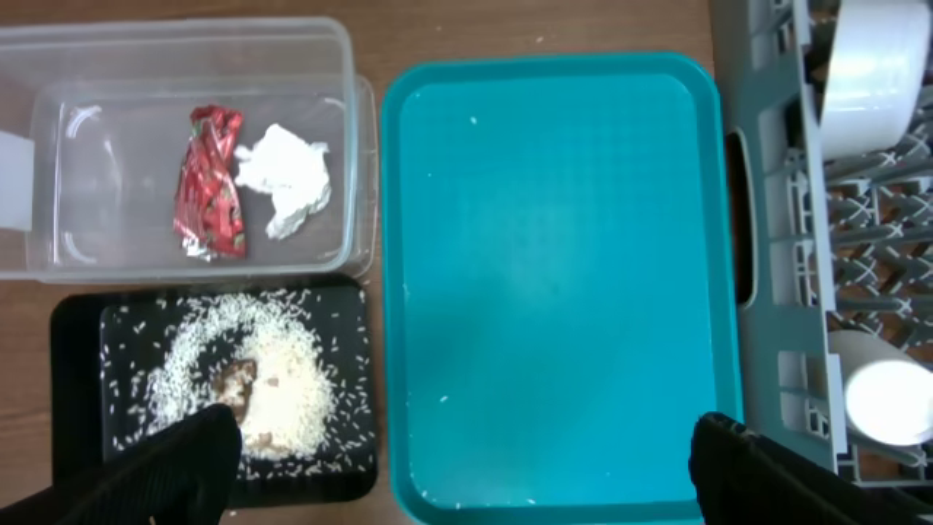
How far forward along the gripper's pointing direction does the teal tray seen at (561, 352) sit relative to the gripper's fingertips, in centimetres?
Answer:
About 27.5 cm, forward only.
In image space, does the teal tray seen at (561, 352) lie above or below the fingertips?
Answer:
In the frame, the teal tray seen at (561, 352) is above the fingertips.
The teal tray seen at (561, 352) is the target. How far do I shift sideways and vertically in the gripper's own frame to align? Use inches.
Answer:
To center the teal tray seen at (561, 352) on the tool axis, the gripper moves 3.3 in to the right and 7.3 in down.
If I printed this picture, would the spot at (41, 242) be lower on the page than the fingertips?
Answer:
No.
